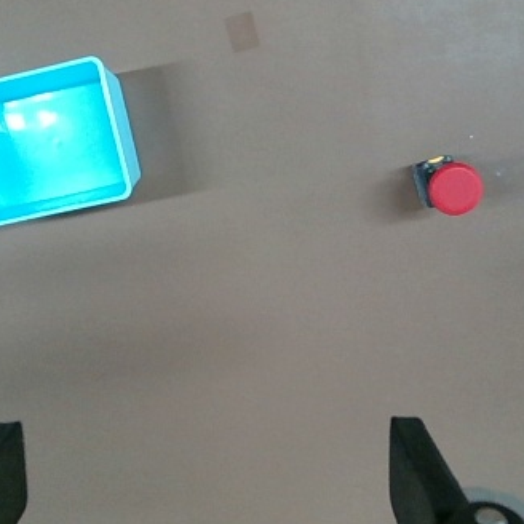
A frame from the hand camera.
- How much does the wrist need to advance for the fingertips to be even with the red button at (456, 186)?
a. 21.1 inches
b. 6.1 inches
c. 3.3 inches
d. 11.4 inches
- d.
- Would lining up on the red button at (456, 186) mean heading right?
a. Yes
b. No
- a.
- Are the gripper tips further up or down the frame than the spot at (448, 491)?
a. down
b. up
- b.
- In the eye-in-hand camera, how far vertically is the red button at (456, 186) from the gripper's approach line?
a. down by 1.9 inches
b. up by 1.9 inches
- b.
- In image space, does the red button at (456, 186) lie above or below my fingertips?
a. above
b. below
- a.
